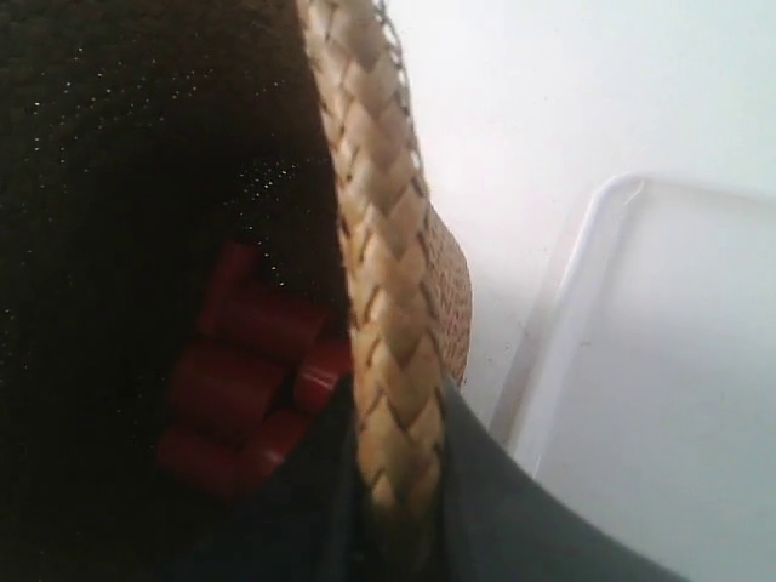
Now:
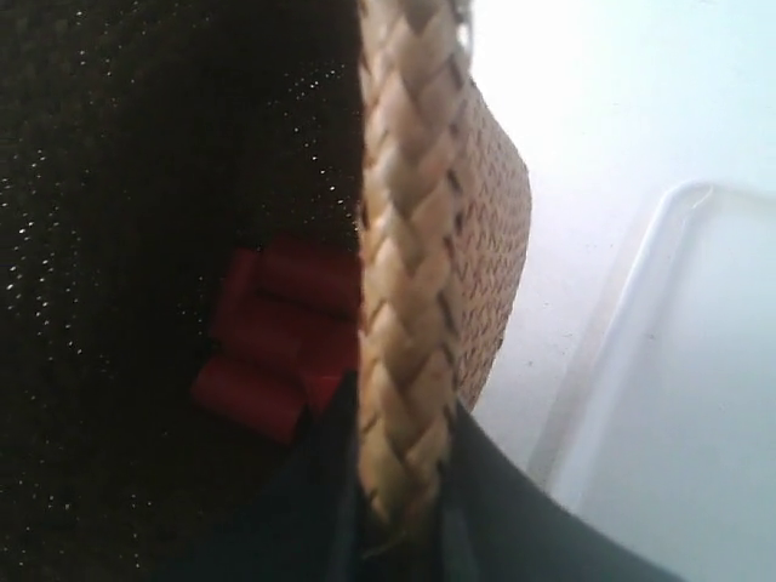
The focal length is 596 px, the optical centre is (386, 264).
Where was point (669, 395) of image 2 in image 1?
[609, 404]
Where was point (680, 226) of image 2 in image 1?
[614, 223]
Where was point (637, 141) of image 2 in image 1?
[567, 136]
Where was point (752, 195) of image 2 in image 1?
[685, 186]
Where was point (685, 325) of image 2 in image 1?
[623, 328]
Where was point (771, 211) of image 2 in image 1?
[705, 202]
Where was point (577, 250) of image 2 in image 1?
[510, 255]
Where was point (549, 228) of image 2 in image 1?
[481, 233]
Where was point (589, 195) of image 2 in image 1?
[521, 196]
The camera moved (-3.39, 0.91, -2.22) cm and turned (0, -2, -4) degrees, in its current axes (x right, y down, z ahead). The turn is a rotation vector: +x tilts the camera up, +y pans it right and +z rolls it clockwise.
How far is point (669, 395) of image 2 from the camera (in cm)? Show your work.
In image 1: (609, 404)
Lens distortion: small
With the camera's turn undone = (609, 404) rotated by (0, 2, 4) degrees = (623, 422)
Shift in x = 623 - 669 = -46 px
Pixels from centre = 623 - 386 = 237 px
Depth = (focal length × move right - pixels from centre × move ahead) / shift = (596 × (-3.39) - 237 × (-2.22)) / (-46) = (-2020.44 - (-526.14)) / (-46) = -1494.3 / (-46) = 32.5 cm
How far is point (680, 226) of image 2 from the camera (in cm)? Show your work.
In image 1: (614, 223)
Lens distortion: small
With the camera's turn undone = (614, 223) rotated by (0, 2, 4) degrees = (641, 239)
Shift in x = 641 - 680 = -39 px
Pixels from centre = 641 - 386 = 255 px
Depth = (focal length × move right - pixels from centre × move ahead) / shift = (596 × (-3.39) - 255 × (-2.22)) / (-39) = (-2020.44 - (-566.1)) / (-39) = -1454.34 / (-39) = 37.3 cm
